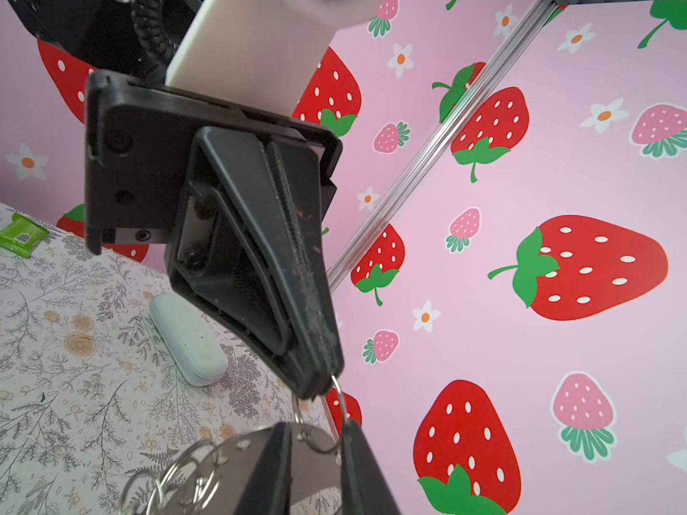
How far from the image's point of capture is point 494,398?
547 millimetres

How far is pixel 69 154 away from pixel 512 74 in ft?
3.12

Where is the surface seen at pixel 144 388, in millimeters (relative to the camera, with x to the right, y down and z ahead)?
(-283, 175, 454)

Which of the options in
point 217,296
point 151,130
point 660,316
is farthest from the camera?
point 660,316

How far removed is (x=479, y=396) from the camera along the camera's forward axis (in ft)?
1.85

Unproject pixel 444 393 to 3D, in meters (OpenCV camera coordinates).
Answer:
(0.173, 0.223, 0.604)

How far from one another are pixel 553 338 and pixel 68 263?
0.78m

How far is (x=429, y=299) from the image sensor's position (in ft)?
2.32

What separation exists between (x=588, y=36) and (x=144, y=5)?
2.861ft

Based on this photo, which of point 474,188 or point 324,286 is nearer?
point 324,286

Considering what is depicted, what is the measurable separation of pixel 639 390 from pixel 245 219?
21.38 inches

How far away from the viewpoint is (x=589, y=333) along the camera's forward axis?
499mm

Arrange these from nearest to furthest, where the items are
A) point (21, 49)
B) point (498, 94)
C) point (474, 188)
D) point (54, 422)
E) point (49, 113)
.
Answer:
point (54, 422)
point (21, 49)
point (49, 113)
point (474, 188)
point (498, 94)

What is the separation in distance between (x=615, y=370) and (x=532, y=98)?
53.0 centimetres

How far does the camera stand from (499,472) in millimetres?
502

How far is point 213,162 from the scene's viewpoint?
0.326ft

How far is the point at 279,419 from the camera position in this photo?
0.60m

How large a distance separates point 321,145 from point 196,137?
2.65 inches

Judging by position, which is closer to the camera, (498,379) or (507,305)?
(498,379)

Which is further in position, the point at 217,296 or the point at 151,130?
the point at 217,296

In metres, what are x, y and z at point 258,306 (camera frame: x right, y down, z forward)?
(-0.030, 0.016, 0.113)

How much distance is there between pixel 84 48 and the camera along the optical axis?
15.9 centimetres

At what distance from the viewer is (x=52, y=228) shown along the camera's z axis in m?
0.56
